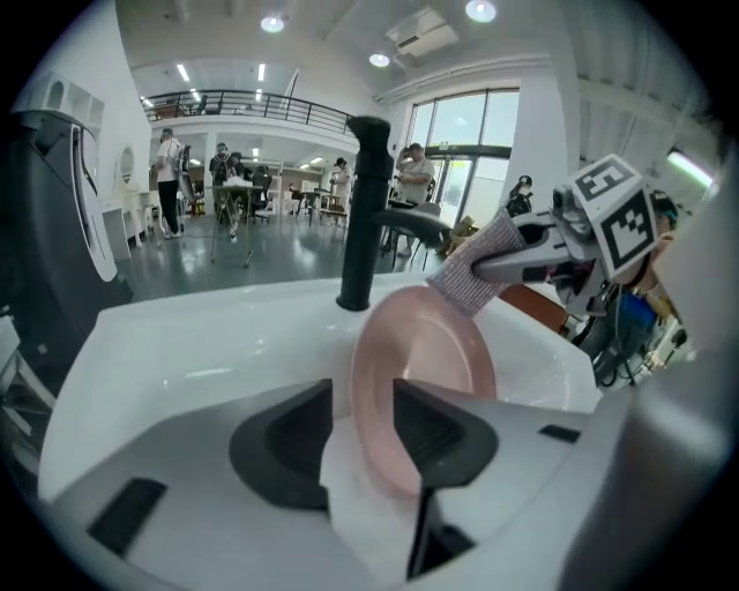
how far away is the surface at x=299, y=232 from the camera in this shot approximately 2.84 metres
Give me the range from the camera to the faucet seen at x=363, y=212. approximately 0.17 metres
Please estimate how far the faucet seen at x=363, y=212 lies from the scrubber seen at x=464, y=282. approximately 0.14 metres
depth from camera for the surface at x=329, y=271 approximately 1.60 metres
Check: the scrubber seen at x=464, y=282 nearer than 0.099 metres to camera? no
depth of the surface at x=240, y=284 approximately 1.10 metres
